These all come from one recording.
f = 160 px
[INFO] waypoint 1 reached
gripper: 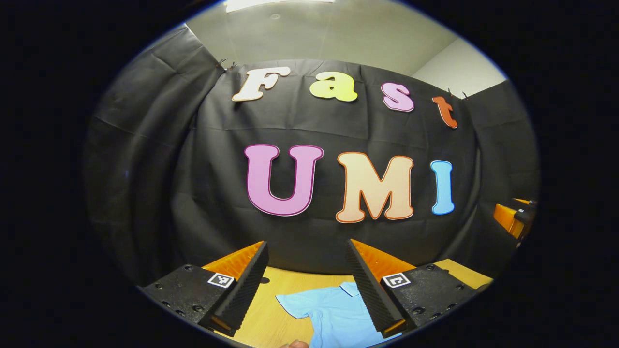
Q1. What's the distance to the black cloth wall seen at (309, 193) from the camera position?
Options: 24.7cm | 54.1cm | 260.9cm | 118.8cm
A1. 54.1cm

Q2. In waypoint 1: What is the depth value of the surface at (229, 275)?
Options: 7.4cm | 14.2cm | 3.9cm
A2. 7.4cm

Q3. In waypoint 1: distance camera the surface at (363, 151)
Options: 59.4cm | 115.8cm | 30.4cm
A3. 59.4cm

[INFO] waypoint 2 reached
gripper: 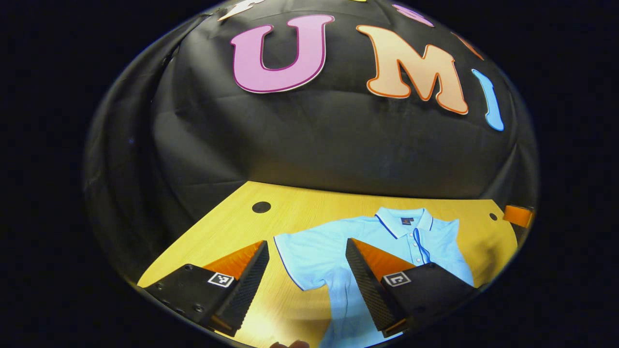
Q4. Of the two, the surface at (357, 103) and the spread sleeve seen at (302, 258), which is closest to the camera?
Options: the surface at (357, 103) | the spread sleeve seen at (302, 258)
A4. the spread sleeve seen at (302, 258)

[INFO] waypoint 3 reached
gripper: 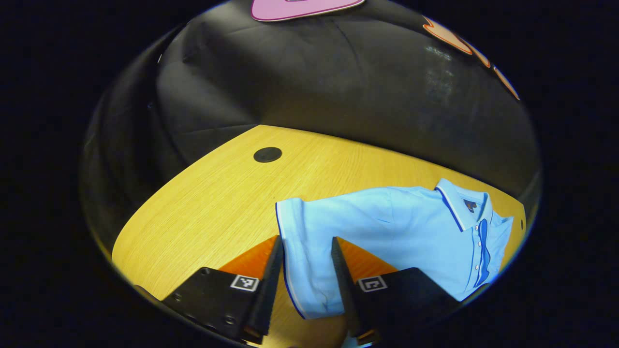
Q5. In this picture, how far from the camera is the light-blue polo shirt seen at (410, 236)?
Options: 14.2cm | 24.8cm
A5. 14.2cm

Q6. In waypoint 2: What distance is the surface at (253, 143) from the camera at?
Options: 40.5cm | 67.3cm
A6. 40.5cm

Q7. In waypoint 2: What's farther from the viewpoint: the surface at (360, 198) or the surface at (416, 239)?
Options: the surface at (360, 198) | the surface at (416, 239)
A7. the surface at (360, 198)

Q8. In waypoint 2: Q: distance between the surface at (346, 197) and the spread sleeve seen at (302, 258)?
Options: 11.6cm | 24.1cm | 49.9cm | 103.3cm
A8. 24.1cm

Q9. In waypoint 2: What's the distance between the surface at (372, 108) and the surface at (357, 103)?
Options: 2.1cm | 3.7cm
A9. 3.7cm

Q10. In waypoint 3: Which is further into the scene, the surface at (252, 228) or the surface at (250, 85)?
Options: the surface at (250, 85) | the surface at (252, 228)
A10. the surface at (250, 85)

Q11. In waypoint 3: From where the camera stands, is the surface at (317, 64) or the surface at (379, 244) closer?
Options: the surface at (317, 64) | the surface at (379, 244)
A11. the surface at (379, 244)

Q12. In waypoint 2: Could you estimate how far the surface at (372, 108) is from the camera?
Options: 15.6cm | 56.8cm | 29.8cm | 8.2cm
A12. 29.8cm

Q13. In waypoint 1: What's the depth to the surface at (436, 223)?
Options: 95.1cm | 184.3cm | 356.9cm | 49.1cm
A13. 49.1cm

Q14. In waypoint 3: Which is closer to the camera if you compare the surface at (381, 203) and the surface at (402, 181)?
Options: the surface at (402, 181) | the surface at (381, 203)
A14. the surface at (381, 203)

